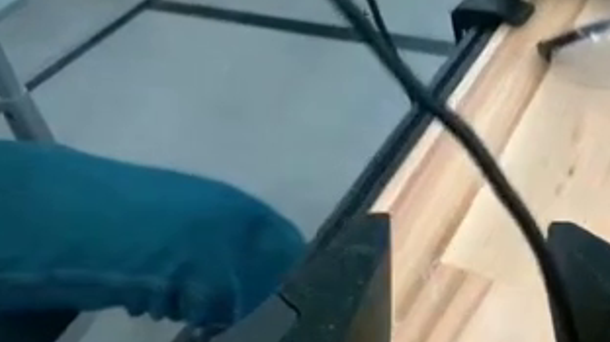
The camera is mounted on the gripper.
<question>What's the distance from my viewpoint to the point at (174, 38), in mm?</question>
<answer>Around 2220 mm</answer>
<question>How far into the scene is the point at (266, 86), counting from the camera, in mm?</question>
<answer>Around 1852 mm</answer>
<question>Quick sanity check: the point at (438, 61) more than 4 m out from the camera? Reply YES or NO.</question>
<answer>NO</answer>
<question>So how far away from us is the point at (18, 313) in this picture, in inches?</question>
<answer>Around 28.8 in</answer>
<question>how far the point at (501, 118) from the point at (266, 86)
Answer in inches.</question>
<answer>Around 59.4 in</answer>
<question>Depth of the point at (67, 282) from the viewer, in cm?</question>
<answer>Around 66.2 cm</answer>
